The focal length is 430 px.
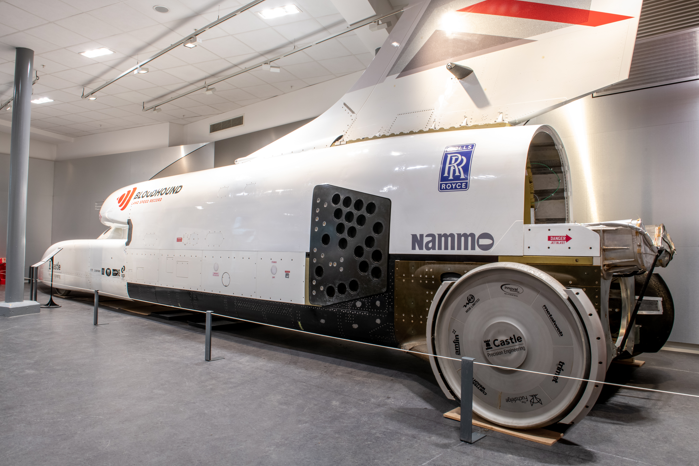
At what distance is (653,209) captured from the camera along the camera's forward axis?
633 centimetres

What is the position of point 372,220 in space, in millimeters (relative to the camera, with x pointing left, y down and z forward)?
(-232, -133, 4386)

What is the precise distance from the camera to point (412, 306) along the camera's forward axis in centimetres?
410

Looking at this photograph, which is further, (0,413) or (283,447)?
(0,413)

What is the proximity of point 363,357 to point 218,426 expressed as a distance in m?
2.35

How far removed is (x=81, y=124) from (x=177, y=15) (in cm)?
1003

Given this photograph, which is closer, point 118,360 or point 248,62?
point 118,360

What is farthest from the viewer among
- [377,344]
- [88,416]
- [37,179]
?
[37,179]

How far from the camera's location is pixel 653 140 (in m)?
6.42

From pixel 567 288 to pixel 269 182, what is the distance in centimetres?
378

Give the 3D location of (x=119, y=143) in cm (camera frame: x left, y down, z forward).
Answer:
(873, -338, 1619)

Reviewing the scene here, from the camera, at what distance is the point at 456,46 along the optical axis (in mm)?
4530

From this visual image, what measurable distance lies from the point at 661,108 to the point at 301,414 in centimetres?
674

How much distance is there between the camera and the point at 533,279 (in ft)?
10.4

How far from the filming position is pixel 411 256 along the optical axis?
13.6 feet

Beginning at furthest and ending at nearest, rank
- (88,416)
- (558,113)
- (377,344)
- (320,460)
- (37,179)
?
(37,179)
(558,113)
(377,344)
(88,416)
(320,460)

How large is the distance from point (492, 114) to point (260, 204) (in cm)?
301

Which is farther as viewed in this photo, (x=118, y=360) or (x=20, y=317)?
(x=20, y=317)

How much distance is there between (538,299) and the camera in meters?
3.18

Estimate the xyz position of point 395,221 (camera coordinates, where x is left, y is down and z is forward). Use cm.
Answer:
(-46, -11, 425)

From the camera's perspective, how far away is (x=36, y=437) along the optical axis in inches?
119

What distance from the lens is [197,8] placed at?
310 inches

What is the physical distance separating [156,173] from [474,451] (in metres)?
14.0
